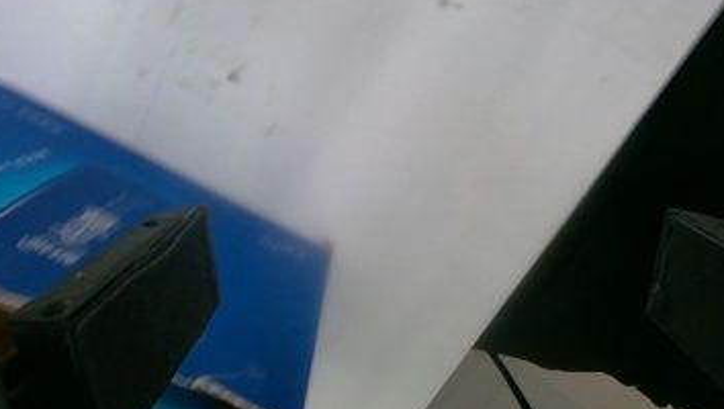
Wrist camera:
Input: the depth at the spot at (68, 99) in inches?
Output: approximately 11.8 inches
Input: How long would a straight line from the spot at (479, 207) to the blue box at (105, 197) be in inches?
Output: approximately 9.3 inches
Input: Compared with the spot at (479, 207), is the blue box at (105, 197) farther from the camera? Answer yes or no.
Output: no
